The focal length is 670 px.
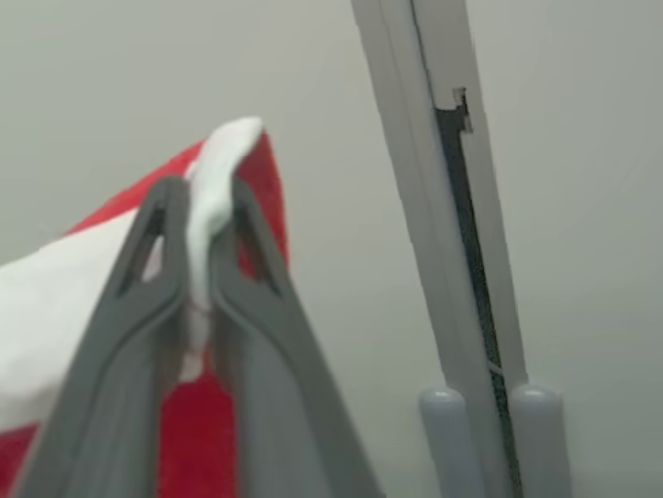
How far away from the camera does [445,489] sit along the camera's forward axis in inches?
26.36

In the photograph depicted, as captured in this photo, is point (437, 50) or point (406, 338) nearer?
point (437, 50)

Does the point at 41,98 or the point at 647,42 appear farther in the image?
the point at 41,98

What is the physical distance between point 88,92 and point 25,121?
82mm

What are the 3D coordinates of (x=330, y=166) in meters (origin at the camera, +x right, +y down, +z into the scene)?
(-0.001, -0.065, 0.525)

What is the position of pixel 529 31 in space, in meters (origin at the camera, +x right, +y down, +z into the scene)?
(0.127, -0.141, 0.443)

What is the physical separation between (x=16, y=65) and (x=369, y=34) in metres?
0.310

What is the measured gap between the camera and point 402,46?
0.463 m

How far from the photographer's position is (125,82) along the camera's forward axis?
521mm

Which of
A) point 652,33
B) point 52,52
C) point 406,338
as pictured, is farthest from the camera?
point 406,338

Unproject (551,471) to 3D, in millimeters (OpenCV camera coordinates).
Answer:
(185, 189, 644)

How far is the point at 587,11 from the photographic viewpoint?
0.430 meters

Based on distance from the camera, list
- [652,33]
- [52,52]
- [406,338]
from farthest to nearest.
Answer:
[406,338], [52,52], [652,33]

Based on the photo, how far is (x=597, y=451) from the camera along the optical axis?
2.070 feet

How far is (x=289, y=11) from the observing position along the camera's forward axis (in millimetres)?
462

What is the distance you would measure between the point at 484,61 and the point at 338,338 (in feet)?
0.904

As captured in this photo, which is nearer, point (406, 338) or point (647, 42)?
point (647, 42)

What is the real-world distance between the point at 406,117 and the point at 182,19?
182 millimetres

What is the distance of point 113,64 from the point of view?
516mm

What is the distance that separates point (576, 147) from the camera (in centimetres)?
48.1

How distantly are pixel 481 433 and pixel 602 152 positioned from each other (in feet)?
0.931

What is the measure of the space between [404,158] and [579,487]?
13.85 inches

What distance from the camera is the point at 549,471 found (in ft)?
2.112
